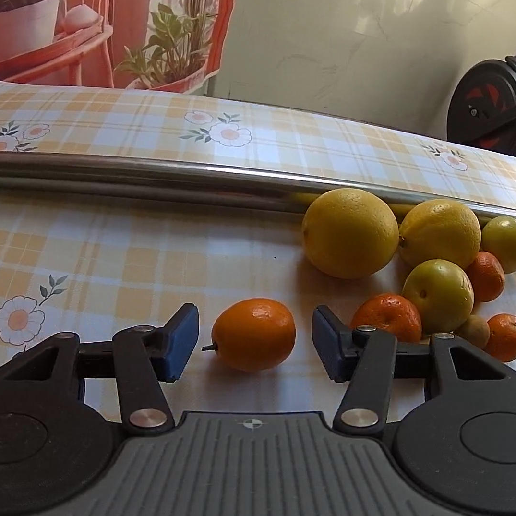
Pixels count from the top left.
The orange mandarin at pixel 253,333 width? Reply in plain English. 3.7 cm wide.
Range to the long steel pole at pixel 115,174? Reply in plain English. It's 22.1 cm away.
